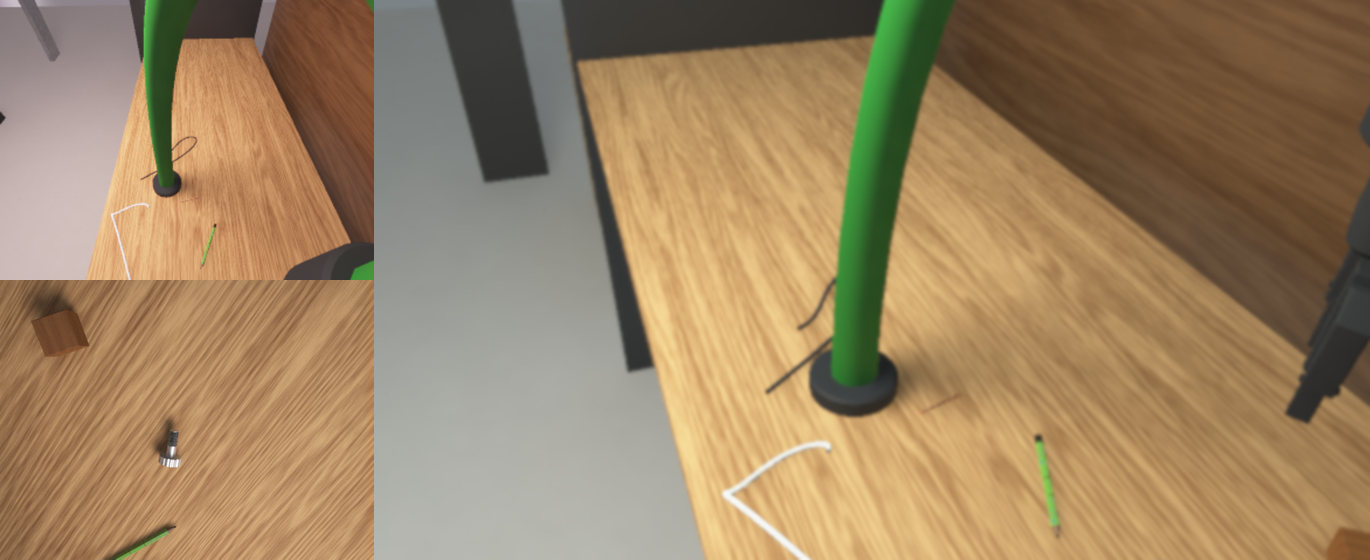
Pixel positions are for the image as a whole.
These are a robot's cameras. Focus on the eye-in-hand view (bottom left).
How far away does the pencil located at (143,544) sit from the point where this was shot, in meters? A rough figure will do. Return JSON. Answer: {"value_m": 0.36}
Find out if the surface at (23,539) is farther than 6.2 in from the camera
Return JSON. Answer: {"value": true}
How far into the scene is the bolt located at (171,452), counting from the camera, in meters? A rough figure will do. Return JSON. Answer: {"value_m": 0.33}
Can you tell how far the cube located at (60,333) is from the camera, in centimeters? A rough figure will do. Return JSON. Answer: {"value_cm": 29}
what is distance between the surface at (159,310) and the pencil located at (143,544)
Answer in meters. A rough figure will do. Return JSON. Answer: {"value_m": 0.26}
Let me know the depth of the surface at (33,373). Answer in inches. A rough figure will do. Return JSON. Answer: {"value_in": 13}
